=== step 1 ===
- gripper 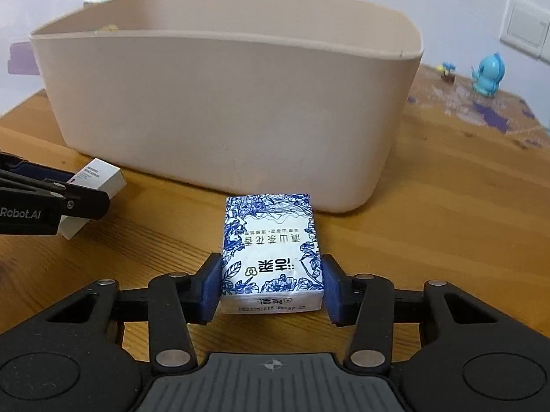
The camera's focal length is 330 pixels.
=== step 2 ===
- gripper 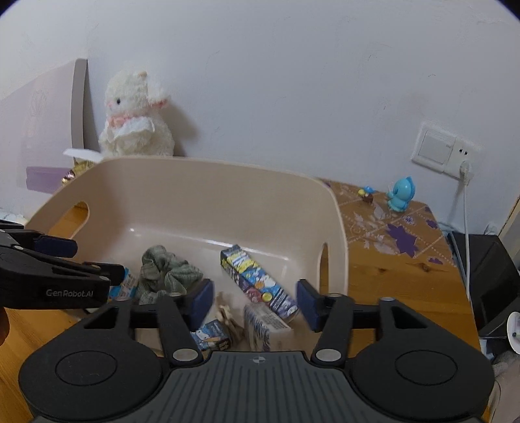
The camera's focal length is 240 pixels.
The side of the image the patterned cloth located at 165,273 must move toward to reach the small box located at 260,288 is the right.
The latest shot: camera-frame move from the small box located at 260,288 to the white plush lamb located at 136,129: 22.3 centimeters left, 24.2 centimeters up and 12.7 centimeters forward
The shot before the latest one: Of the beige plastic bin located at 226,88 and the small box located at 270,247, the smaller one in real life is the small box.
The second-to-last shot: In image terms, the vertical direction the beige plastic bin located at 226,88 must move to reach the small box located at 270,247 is down.
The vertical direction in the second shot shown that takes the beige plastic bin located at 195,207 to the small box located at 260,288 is down.
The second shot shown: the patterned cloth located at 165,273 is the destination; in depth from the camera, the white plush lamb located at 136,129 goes closer
